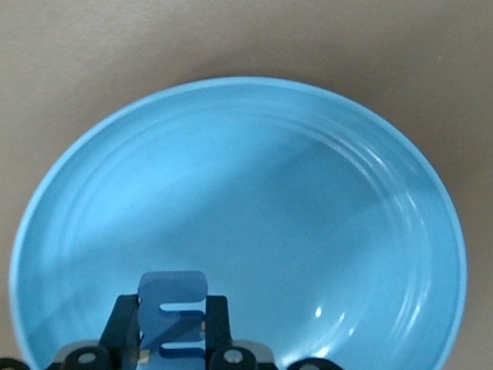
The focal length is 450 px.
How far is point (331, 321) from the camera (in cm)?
21.6
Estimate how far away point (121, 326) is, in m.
0.138
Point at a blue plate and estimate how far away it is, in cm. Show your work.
Pixel: (271, 186)
Opposite edges: (26, 211), (464, 256)
Span in pixels = sqrt((464 - 26)**2 + (256 - 211)**2) = 440 px
Physical span ~ 18.3 cm
Depth = focal length * physical span / span in pixels = 450 * 18.3 / 440 = 18.7 cm
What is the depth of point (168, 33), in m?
0.190
